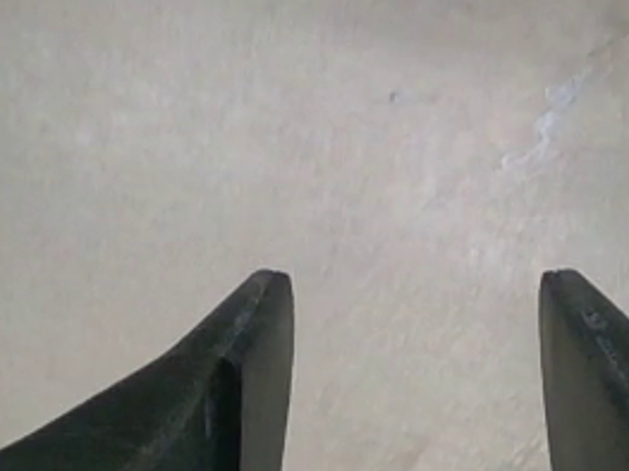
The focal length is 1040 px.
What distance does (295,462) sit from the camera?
0.892ft

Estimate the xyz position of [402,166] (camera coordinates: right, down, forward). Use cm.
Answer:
(2.0, -1.6, 23.3)

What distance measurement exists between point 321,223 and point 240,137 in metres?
0.027

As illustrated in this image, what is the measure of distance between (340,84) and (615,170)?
6.3 centimetres

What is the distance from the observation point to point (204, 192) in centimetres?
24.7

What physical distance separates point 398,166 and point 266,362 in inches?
4.76

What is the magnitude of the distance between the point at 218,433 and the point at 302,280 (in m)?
0.158

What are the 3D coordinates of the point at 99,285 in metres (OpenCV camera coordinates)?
(-0.052, 0.012, 0.263)

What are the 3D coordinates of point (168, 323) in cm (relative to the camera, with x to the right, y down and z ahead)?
(-3.5, 2.1, 26.3)

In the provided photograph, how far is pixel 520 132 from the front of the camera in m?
0.224

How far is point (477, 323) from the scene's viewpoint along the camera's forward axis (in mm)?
245

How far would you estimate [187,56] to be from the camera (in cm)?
23.4

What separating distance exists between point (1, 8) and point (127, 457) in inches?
7.04

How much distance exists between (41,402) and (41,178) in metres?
0.063

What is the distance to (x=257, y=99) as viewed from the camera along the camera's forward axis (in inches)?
9.24

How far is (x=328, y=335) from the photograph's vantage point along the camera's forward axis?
0.836 feet

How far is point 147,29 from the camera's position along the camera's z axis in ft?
0.768

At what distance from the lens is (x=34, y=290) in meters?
0.268
